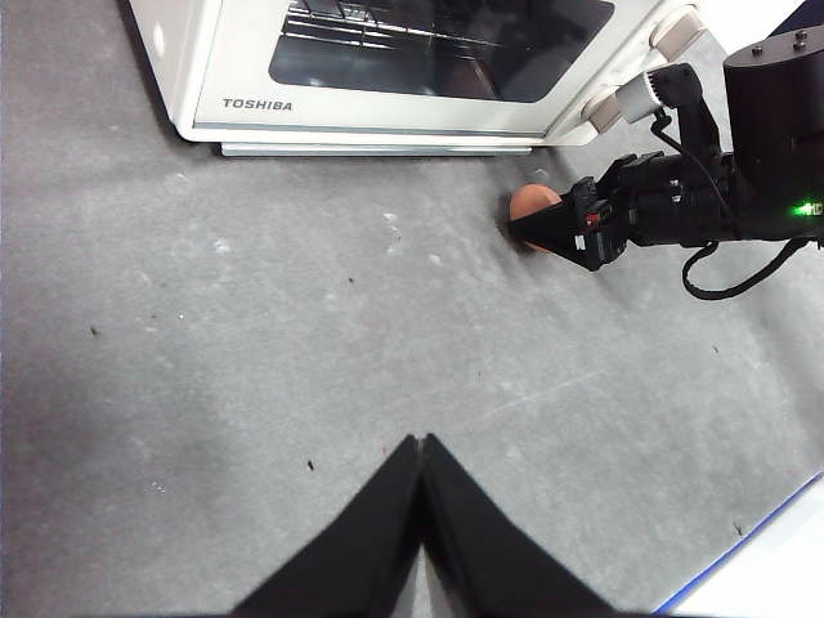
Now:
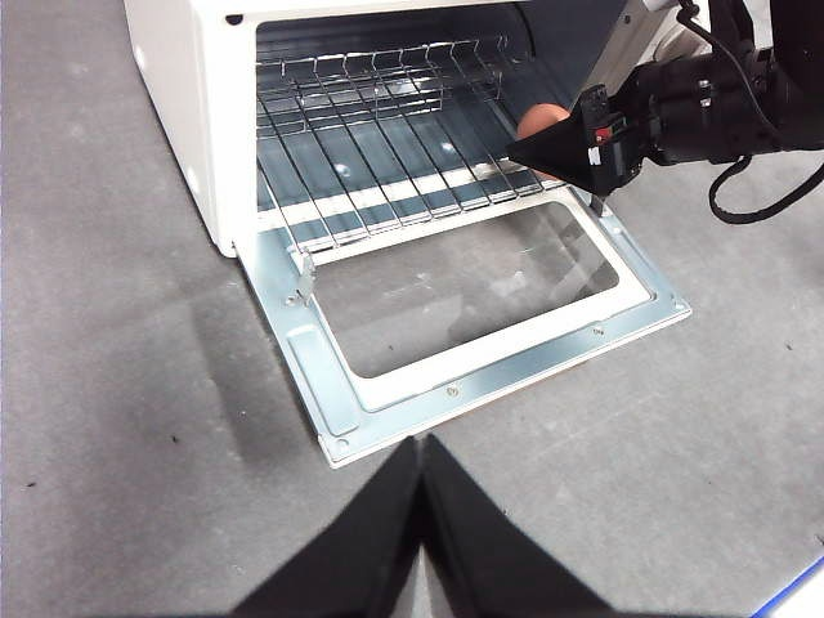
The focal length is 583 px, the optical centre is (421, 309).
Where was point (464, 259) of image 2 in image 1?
[432, 209]
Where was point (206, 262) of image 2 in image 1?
[151, 144]
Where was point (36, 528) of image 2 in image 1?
out of view
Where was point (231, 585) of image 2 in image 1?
[147, 505]
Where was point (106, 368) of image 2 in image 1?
[15, 236]
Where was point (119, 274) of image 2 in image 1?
[43, 136]
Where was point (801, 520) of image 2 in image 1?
[722, 508]
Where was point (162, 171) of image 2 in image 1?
[110, 39]
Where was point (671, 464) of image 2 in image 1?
[613, 439]
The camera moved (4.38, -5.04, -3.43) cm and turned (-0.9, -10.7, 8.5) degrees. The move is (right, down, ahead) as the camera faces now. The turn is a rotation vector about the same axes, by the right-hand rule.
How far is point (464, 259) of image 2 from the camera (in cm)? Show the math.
In image 1: (432, 209)
Lens distortion: small
With the camera's turn undone = (432, 209) rotated by (0.9, 10.7, -8.5) degrees = (526, 189)
Parallax in y = 189 - 259 = -70 px
Pixels from centre = 189 - 309 = -120 px
Depth = (focal length * move down - pixels from centre * move ahead) / parallax = (583 * (-5.04) - (-120) * (-3.43)) / (-70) = (-2938.32 - 411.6) / (-70) = -3349.92 / (-70) = 47.9 cm
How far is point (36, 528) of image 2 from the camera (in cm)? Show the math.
In image 1: out of view, so can't triangulate
Estimated depth ~ 30.4 cm
